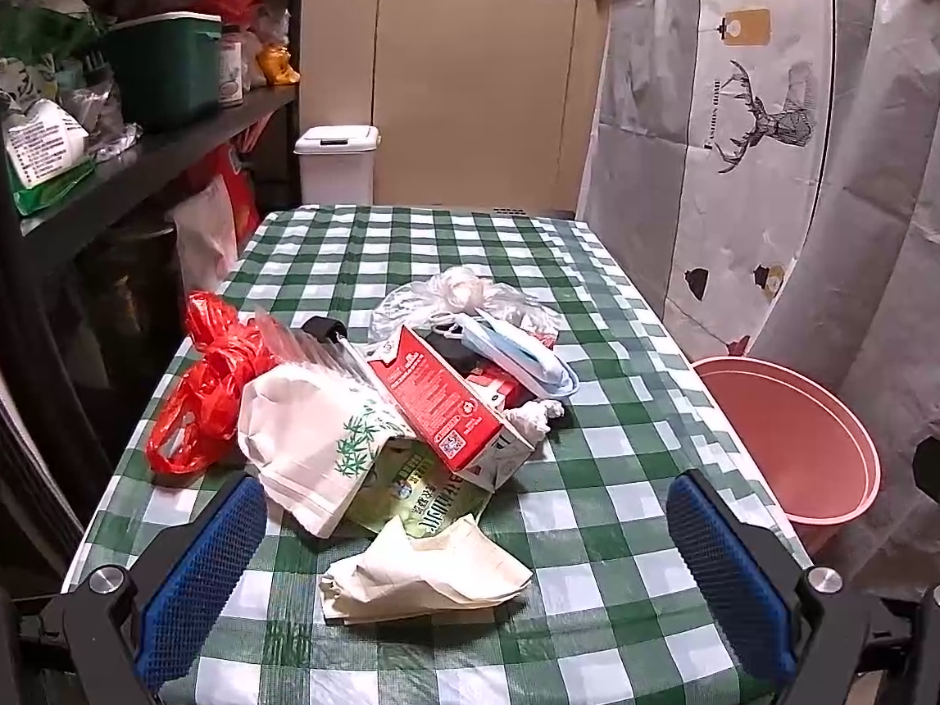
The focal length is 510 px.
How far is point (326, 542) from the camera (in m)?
0.263
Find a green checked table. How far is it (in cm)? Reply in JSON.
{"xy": [551, 618], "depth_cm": 23.3}
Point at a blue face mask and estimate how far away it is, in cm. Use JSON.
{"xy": [526, 360], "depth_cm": 35.6}
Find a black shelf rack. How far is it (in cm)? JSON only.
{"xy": [140, 162], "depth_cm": 40.2}
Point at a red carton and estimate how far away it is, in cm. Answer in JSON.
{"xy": [444, 405], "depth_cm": 29.5}
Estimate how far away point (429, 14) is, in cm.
116.0
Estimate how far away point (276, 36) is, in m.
1.077
